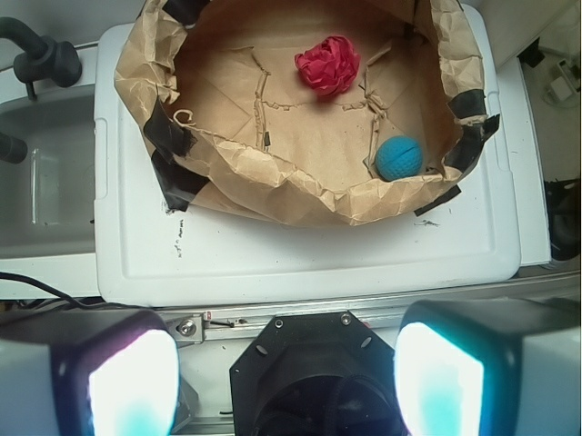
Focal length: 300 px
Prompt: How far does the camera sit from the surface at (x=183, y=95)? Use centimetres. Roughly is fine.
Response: ~30 centimetres

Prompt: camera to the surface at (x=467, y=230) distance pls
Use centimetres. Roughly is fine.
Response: ~29 centimetres

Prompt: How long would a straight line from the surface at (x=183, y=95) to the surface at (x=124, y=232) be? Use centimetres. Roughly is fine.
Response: ~15 centimetres

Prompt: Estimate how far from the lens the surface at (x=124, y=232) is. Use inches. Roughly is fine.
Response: ~12 inches

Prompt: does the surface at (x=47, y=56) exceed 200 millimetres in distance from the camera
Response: yes

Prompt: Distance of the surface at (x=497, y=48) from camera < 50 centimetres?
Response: yes

